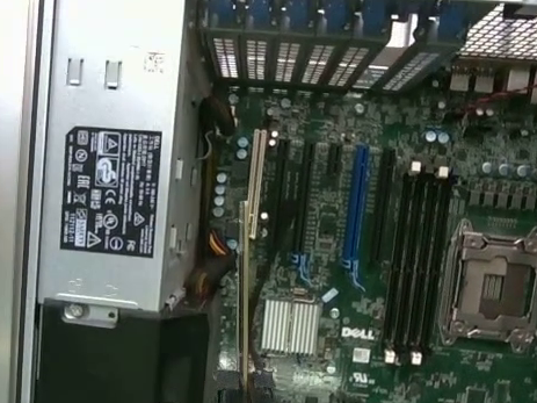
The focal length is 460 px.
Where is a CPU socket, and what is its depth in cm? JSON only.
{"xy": [493, 275], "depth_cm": 36.0}
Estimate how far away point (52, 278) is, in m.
0.24
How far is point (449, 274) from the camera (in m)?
0.36
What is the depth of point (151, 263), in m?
0.24
